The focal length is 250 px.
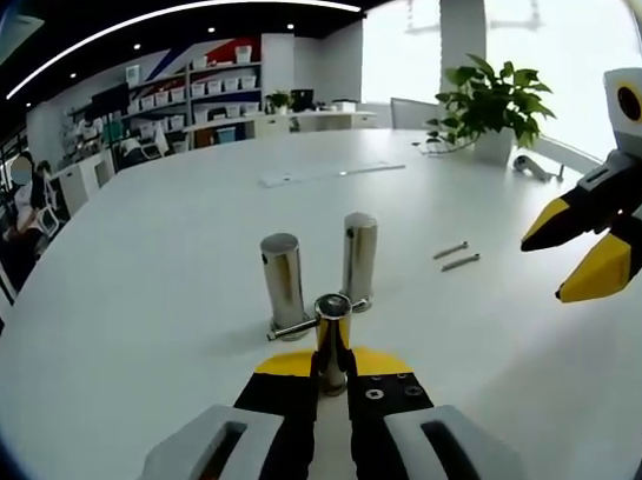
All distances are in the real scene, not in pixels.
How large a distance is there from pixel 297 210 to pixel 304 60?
581.8 cm

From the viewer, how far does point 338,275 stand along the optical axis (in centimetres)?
20.1

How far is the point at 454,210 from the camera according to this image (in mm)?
312

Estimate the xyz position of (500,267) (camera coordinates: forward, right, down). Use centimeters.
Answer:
(20.0, 17.7, 2.7)

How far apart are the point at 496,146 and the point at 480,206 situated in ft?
1.499

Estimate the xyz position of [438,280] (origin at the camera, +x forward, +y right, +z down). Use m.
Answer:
(0.191, 0.099, 0.034)

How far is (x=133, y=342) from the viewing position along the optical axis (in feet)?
0.431

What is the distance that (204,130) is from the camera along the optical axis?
4.078m

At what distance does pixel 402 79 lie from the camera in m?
2.980

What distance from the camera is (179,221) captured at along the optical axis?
0.961ft

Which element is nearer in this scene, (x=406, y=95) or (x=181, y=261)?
(x=181, y=261)

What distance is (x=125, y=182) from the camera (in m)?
0.512

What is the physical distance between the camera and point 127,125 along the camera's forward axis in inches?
141.16

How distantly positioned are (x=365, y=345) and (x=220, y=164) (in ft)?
1.817

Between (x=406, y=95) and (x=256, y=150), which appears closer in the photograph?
(x=256, y=150)

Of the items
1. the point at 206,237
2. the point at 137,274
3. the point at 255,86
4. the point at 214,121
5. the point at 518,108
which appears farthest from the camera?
the point at 255,86

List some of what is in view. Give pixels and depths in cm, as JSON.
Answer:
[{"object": "white power strip", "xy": [329, 172], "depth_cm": 44.9}, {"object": "green plant", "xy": [494, 99], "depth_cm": 52.0}]

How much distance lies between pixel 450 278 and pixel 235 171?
0.451 m
